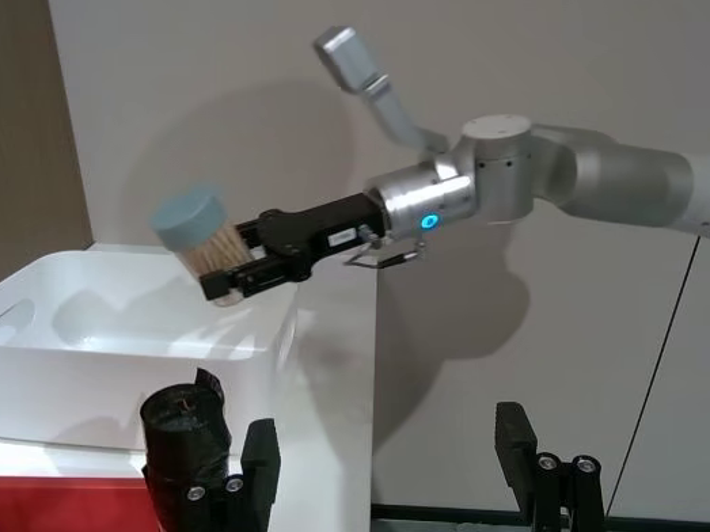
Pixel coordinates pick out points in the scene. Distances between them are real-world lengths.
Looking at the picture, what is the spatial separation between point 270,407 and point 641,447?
0.885 meters

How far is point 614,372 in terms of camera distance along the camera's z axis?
0.981m

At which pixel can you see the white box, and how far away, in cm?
[118,356], 43.9 cm

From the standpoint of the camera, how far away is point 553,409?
1019 millimetres

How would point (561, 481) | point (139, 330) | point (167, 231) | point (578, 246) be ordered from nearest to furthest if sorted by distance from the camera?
point (561, 481), point (167, 231), point (139, 330), point (578, 246)

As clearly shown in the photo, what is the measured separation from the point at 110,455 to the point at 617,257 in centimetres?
79.3

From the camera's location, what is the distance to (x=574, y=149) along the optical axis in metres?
0.409

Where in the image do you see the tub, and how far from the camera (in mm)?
(197, 224), 366 mm

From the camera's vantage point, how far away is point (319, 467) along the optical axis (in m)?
0.490

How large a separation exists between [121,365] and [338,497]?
0.213 meters

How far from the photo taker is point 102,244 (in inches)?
35.93

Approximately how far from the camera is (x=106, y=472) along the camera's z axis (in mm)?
478

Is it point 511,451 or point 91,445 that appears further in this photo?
point 91,445

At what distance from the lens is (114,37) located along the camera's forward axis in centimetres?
78.0

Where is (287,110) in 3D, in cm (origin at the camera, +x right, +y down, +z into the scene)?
(-10.3, -23.6, 81.0)

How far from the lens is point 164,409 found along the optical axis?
1.021 feet

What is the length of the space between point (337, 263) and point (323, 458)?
0.422m

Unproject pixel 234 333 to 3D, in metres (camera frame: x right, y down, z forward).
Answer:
(-0.145, 0.081, 0.649)

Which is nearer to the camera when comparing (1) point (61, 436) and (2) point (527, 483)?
(2) point (527, 483)
